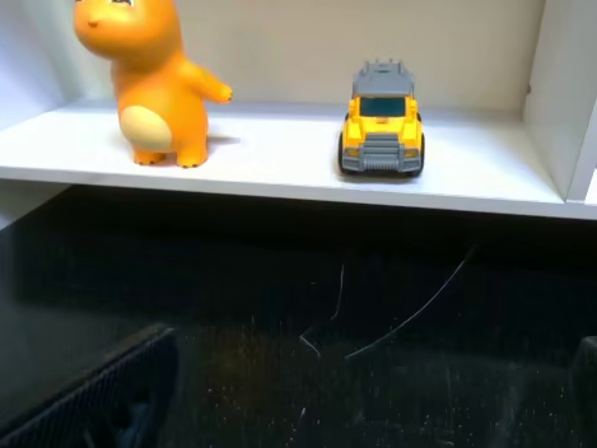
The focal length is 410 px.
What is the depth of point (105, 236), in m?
0.416
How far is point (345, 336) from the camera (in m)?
0.300
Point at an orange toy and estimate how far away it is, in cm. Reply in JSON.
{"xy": [129, 31], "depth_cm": 25.8}
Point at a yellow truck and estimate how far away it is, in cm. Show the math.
Pixel: (381, 148)
Edges: (347, 116), (420, 119)
Size in the image = √((420 - 347)² + (119 - 116)²) = 73 px
True size ≈ 5.2 cm
Distance from the camera = focal length × true size / size in the image = 410 × 5.2 / 73 = 29.2 cm
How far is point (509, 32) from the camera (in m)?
0.398
